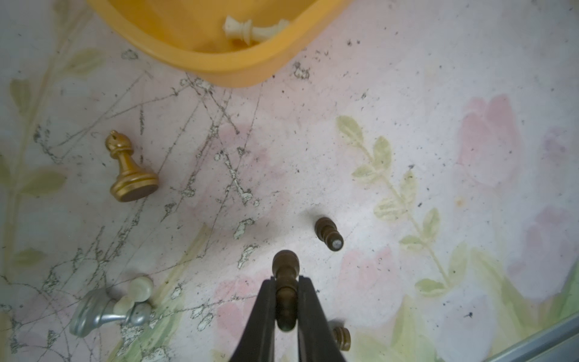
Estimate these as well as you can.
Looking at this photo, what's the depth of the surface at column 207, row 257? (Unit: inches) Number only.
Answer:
5.8
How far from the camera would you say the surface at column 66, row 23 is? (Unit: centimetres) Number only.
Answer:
12.6
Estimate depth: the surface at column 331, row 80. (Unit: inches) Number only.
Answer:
5.6
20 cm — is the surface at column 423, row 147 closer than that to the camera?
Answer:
yes
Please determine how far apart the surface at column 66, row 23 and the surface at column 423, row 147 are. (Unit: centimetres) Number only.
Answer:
25.0
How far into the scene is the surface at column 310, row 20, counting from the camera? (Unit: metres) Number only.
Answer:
0.074
